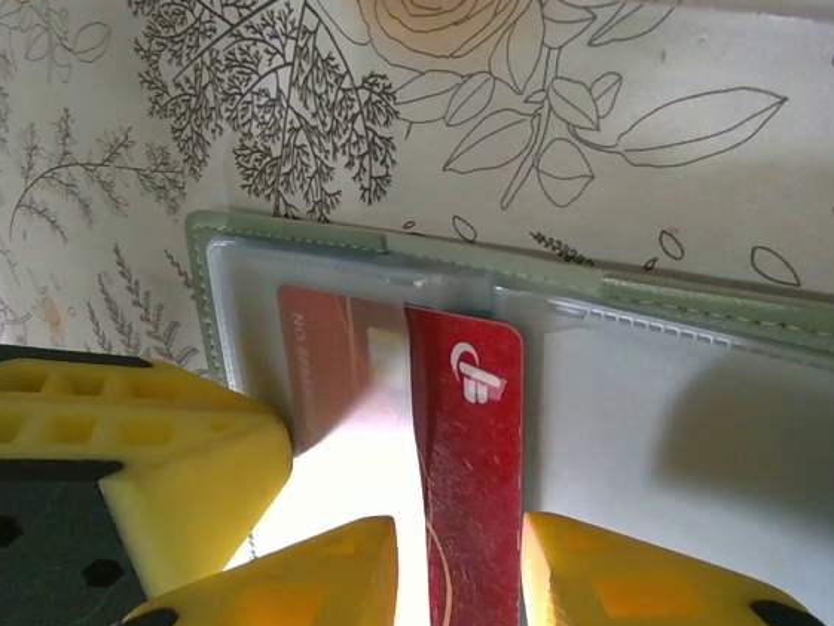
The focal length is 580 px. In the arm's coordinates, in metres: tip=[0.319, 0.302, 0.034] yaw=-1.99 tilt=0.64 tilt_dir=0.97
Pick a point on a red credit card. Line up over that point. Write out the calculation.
Red credit card: pixel (464, 357)
Where the gripper would land: (501, 501)
Error right in the image ~ -0.007 m
Error up in the image ~ 0.026 m
Image right, in the arm's axes = (cos(yaw), sin(yaw)) = (cos(-1.99), sin(-1.99)) = (-0.407, -0.913)
Image up, in the arm's axes = (-sin(yaw), cos(yaw)) = (0.913, -0.407)
Move = error right * image right + error up * image up = -0.007 * (-0.407, -0.913) + 0.026 * (0.913, -0.407) = (0.027, -0.004) m
New position = tip + move = (0.319, 0.302) + (0.027, -0.004) = (0.346, 0.298) m
Distance to move = sqrt(0.027**2 + (-0.004)**2) = 0.027 m
Already lined up (within 0.02 m)? 0.027 >= 0.02, so no
